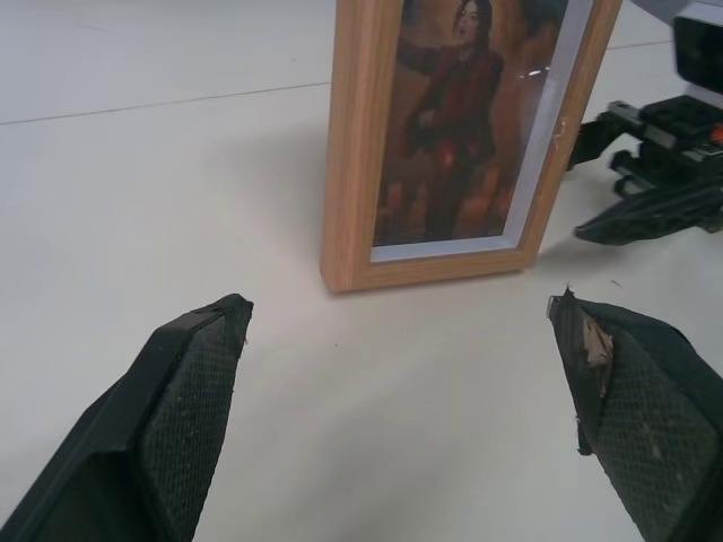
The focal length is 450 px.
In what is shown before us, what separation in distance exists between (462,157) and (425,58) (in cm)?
5.0

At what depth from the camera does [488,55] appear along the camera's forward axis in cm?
17.9

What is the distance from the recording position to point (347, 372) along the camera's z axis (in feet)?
0.605

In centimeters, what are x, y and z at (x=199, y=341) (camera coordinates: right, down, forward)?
(-2.7, 1.2, 7.5)

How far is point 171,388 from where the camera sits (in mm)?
65

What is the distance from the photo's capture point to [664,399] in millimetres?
64

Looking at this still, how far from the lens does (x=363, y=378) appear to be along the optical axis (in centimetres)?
18.4

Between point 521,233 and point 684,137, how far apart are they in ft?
0.317

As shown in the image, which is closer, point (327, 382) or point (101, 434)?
point (101, 434)

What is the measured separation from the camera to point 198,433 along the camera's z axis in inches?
2.93

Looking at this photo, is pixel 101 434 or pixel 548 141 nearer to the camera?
pixel 101 434

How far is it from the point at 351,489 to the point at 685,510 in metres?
0.103

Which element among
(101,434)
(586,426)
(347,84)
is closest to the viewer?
(101,434)

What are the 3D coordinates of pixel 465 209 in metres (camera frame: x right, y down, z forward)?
(0.051, -0.031, 0.219)

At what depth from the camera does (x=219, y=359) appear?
0.281 ft

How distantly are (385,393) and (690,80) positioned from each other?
0.236 meters

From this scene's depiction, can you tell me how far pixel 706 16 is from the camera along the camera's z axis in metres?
0.215

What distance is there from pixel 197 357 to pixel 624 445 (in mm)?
73

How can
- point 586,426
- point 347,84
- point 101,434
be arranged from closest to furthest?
1. point 101,434
2. point 586,426
3. point 347,84

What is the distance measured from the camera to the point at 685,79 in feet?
0.796

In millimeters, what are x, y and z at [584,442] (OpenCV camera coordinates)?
(43, 33, 85)

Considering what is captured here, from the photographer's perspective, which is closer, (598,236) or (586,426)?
(586,426)

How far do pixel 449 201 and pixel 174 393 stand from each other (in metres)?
0.170
